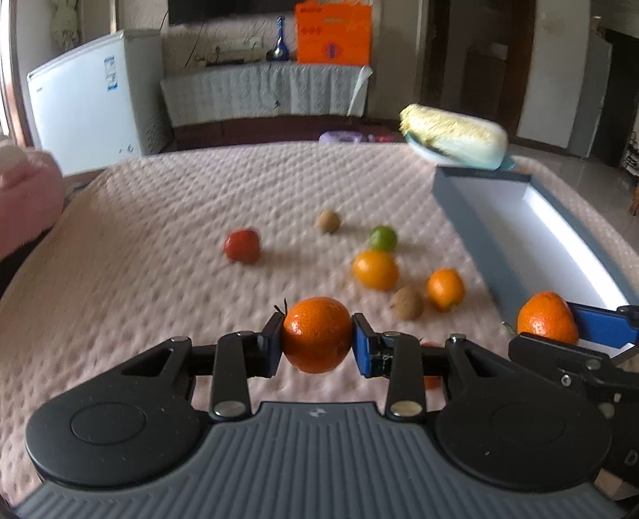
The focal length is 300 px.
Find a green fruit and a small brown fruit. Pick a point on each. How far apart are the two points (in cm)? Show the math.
Green fruit: at (382, 238), depth ≈ 27.5 cm
Small brown fruit: at (328, 222), depth ≈ 30.1 cm
Offset in the image plane ≈ 5.3 cm
Depth offset = 30.1 − 27.5 = 2.6 cm
Total distance = √(offset in the image plane² + depth offset²) = √(5.3² + 2.6²) = 5.9 cm
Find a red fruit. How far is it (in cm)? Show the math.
Position in the image: (242, 246)
Edge pixels: (223, 246), (260, 246)
Size in pixels = 260 − 223 = 37 px
Physical size ≈ 3.4 cm
Distance = focal length × physical size / size in pixels = 300 × 3.4 / 37 = 27.6 cm
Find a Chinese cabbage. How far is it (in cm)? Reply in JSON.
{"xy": [453, 134], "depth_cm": 43.1}
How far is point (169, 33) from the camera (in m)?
1.464
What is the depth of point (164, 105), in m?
1.648
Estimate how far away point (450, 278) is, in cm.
22.2
